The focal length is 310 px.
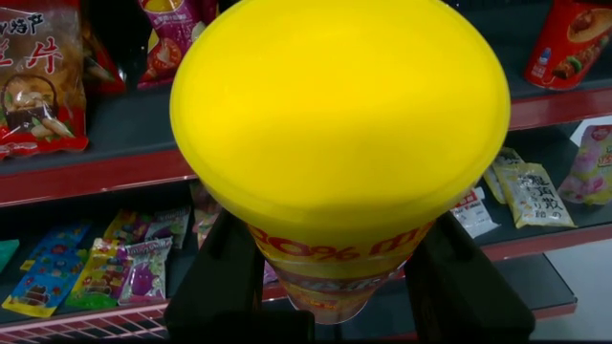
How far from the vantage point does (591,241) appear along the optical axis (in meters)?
0.75

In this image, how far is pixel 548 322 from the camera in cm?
102.8

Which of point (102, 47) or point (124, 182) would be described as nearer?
point (124, 182)

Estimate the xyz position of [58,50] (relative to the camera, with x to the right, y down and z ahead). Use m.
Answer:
(-0.332, -0.175, 0.409)

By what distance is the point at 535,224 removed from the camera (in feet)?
2.40

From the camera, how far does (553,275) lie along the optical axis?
1.05 m

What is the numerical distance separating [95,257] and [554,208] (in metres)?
1.12

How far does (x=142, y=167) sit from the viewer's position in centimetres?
38.0

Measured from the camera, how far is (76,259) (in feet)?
2.50

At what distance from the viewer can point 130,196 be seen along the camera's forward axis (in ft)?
2.86

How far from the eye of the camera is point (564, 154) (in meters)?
0.88

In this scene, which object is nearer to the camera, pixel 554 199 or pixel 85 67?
pixel 85 67

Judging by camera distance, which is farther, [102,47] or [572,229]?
[572,229]

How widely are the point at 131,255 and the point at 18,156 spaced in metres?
0.40

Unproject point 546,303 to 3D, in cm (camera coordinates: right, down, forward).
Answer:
(76.9, 39.4, 99.0)

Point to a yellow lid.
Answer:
(339, 142)

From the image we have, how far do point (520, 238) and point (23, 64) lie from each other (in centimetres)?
96.5

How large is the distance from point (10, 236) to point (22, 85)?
68.9cm
